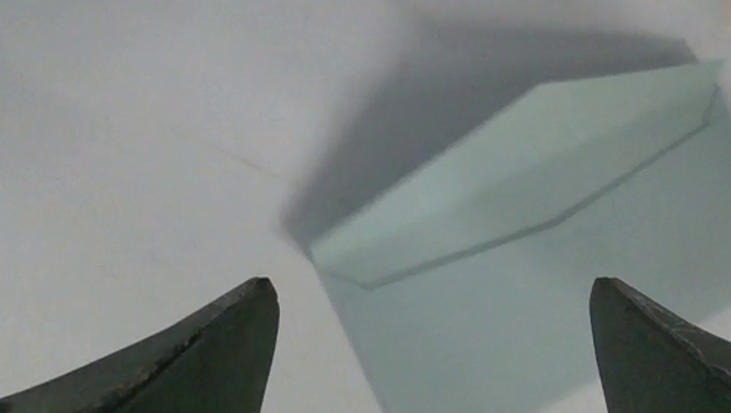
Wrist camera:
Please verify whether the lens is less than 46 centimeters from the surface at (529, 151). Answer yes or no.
Yes
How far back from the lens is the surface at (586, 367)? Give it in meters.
Roughly 0.305 meters.
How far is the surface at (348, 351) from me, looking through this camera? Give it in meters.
Roughly 0.292 meters.
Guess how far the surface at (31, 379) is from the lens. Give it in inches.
It's about 11.0 inches away.
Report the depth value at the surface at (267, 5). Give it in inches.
11.1 inches from the camera.
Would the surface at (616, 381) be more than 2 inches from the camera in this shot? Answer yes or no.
Yes
